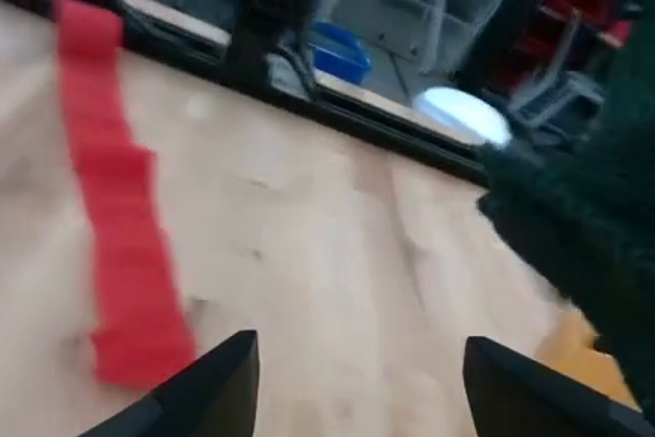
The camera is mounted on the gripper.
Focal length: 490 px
The left/right gap between the gripper fingers and the dark green textured fabric roll located at 652,222 measures 0.033m right.
